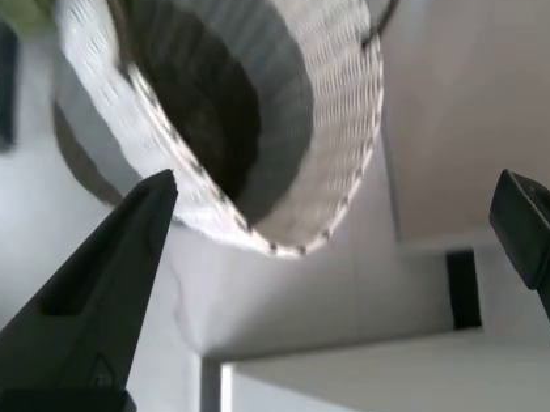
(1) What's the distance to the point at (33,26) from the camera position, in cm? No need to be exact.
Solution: I'd estimate 43 centimetres.
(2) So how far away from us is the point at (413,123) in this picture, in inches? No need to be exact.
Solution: Depth: 44 inches.
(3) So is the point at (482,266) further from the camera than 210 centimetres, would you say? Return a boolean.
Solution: False
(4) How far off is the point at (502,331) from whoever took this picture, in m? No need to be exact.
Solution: I'd say 1.11 metres.
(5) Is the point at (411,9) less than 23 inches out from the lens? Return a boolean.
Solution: False
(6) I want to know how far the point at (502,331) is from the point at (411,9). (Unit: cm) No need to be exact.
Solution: ~93 centimetres
